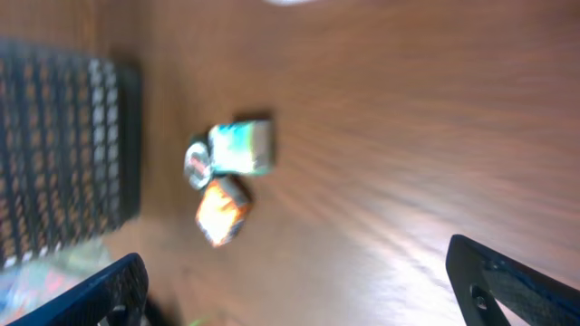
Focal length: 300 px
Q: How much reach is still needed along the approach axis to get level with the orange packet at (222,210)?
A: about 21.6 cm
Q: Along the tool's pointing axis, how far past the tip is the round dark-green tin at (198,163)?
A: about 27.2 cm
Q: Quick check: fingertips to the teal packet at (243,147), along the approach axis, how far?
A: about 20.5 cm
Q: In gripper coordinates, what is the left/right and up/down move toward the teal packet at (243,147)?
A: left by 4.6 cm, down by 3.9 cm
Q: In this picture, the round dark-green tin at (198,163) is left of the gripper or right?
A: left
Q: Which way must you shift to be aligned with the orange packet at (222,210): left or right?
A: left
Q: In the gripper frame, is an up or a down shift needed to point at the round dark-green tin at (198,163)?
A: down
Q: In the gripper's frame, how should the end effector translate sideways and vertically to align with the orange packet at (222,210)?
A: left by 7.7 cm, down by 12.3 cm
